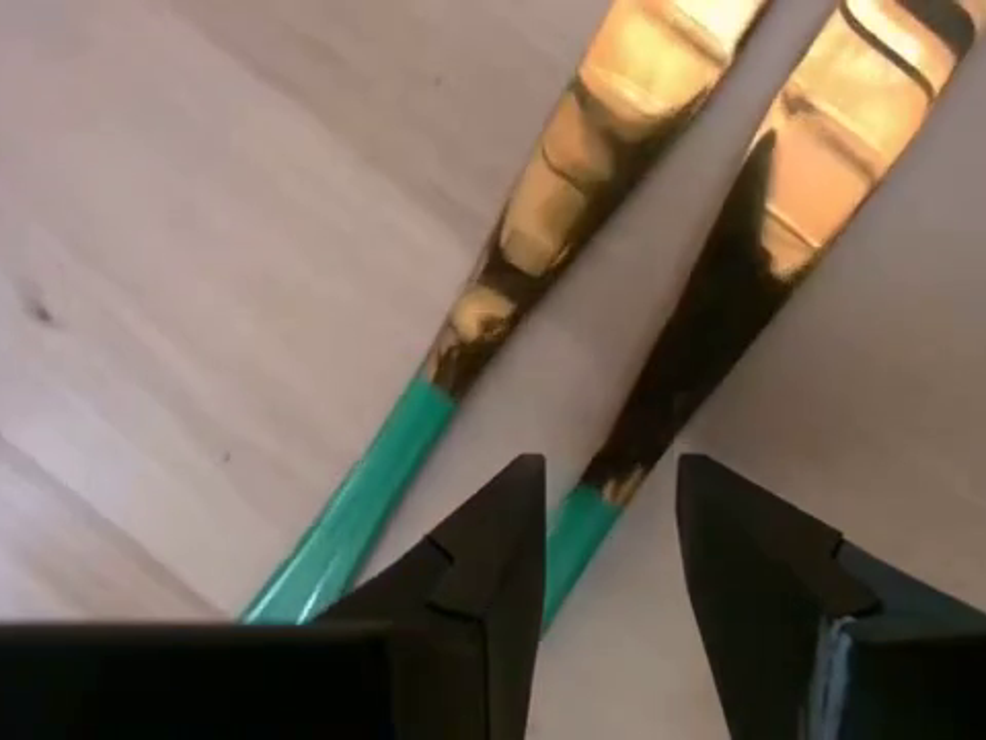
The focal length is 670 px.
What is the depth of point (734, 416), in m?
0.113
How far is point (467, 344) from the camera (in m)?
0.118
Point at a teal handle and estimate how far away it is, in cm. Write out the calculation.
Position in the image: (309, 582)
Edges: (332, 497), (378, 531)
Span in pixels = sqrt((378 - 332)^2 + (531 - 497)^2) = 57 px
True span ≈ 1.1 cm
Distance from the camera = focal length * true span / span in pixels = 670 * 1.1 / 57 = 12.9 cm
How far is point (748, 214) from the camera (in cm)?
10.5
